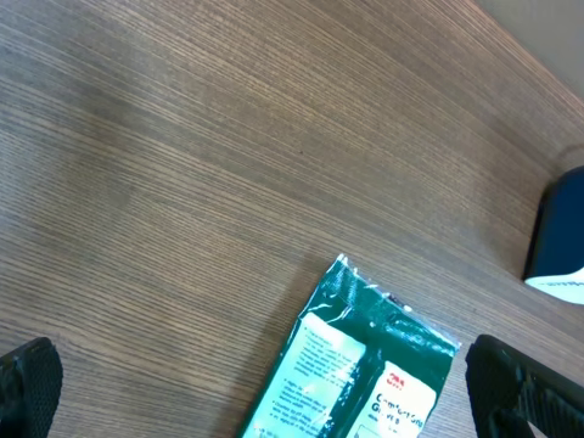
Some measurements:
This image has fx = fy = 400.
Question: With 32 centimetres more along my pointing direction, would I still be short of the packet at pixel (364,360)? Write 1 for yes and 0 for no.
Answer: 0

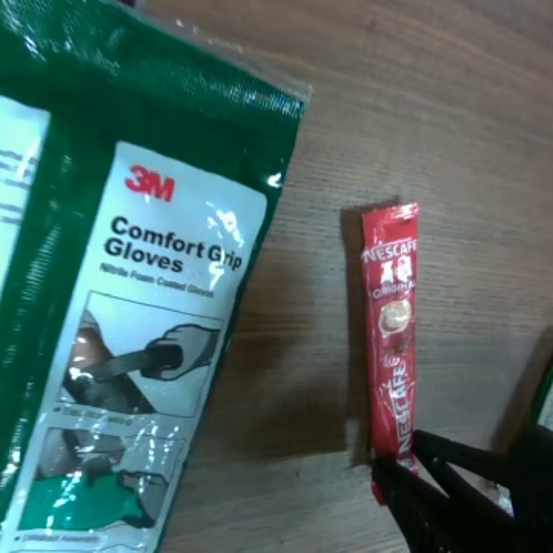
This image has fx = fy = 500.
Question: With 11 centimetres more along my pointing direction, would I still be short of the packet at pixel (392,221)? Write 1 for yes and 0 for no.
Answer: 1

